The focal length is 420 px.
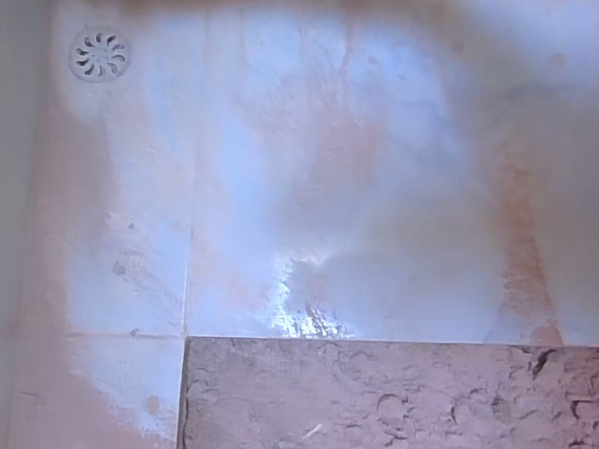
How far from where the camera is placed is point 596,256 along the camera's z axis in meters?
0.469

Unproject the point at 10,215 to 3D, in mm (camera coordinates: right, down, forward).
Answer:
(-320, -10, 469)

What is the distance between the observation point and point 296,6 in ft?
1.748

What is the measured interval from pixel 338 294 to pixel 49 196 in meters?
0.343

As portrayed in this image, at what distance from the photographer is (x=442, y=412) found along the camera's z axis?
1.536ft

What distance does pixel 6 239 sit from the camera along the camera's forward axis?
0.465m

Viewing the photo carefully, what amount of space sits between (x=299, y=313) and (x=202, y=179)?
188mm

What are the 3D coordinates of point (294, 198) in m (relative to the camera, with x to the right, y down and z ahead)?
(-0.006, -0.029, 0.484)

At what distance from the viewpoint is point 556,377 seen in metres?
0.483

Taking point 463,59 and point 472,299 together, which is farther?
point 463,59

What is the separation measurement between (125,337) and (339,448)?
0.263 metres

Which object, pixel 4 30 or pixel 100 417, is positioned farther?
pixel 4 30

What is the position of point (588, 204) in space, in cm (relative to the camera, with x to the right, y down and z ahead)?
(32.5, -2.2, 47.6)

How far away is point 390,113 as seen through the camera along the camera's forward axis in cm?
50.3

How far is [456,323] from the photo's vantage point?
461mm

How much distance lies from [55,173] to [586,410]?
0.656m

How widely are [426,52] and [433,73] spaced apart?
0.091 ft

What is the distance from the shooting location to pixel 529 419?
47.8cm

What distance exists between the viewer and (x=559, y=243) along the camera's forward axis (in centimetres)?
47.5

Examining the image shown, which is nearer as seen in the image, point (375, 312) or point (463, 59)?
point (375, 312)

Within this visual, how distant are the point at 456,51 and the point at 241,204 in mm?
319
